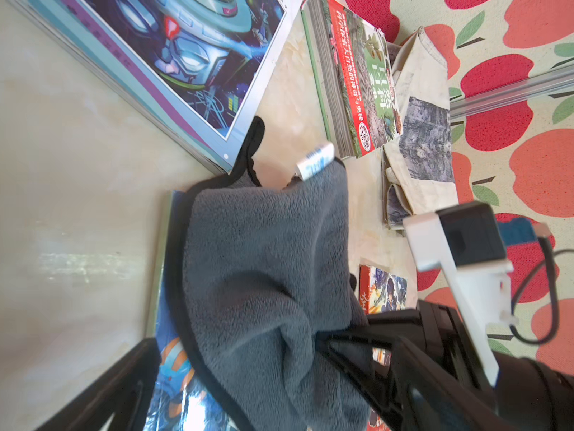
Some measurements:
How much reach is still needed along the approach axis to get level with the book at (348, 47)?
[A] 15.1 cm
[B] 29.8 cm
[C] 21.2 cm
B
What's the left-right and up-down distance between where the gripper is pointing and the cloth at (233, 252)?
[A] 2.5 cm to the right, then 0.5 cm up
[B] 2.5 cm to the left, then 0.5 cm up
B
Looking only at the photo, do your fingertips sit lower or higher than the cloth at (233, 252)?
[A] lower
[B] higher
A
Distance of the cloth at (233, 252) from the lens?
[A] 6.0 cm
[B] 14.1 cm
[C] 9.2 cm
B
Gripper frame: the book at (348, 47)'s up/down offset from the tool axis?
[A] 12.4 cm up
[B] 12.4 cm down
A
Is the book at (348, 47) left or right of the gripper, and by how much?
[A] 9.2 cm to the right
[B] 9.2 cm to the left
A
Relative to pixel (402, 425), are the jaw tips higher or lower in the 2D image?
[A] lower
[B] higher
B
